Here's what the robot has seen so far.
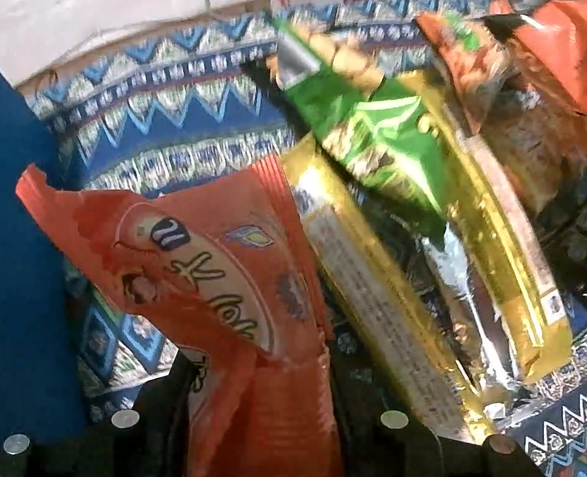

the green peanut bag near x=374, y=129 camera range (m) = 0.175
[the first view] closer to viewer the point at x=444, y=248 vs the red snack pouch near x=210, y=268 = red snack pouch near x=210, y=268
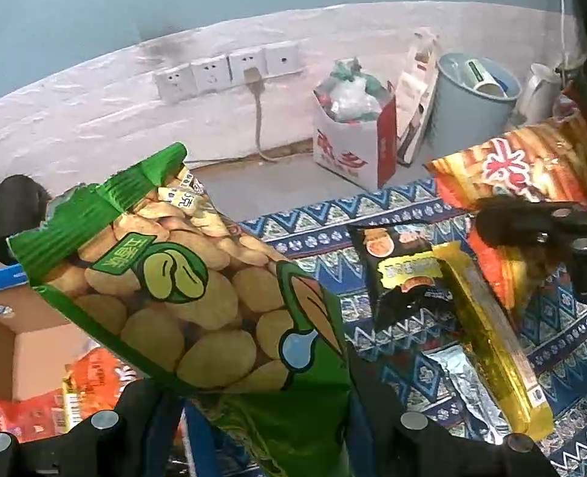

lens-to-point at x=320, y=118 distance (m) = 0.805
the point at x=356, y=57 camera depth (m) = 0.857
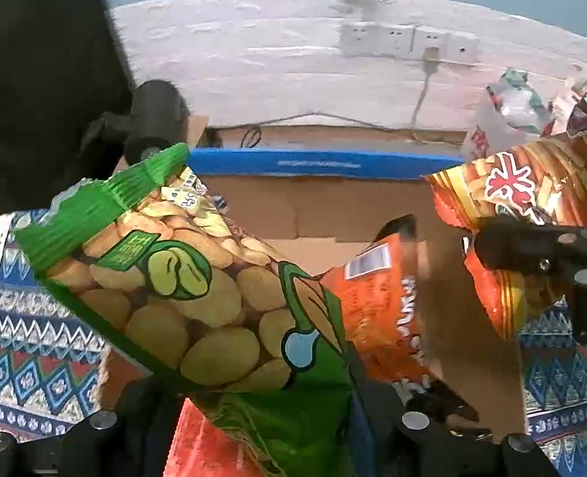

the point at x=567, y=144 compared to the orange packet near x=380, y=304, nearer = point at x=567, y=144
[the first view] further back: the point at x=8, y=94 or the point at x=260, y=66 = point at x=260, y=66
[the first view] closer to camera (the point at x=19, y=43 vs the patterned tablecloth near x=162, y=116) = patterned tablecloth near x=162, y=116
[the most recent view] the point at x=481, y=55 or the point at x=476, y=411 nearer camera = point at x=476, y=411
